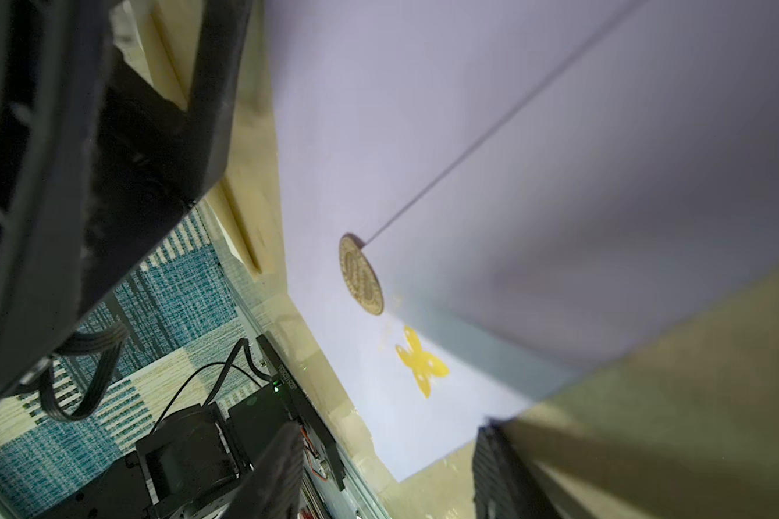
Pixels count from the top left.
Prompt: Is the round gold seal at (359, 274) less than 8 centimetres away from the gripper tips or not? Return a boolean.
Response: True

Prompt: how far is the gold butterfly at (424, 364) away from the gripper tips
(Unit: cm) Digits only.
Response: 2.6

